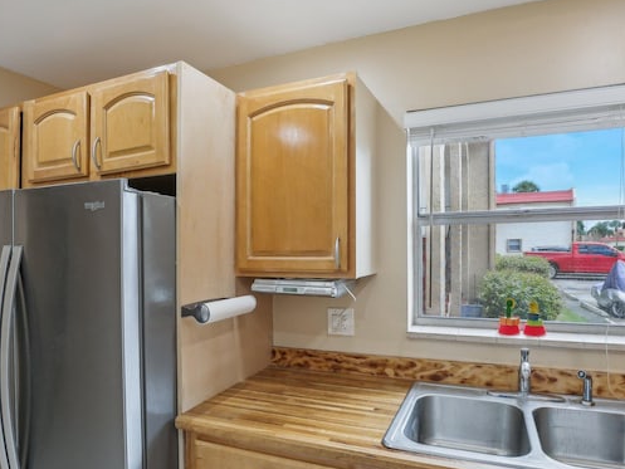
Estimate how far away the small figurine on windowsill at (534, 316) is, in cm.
156.7
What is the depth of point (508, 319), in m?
1.60
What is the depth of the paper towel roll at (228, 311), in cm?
142.2
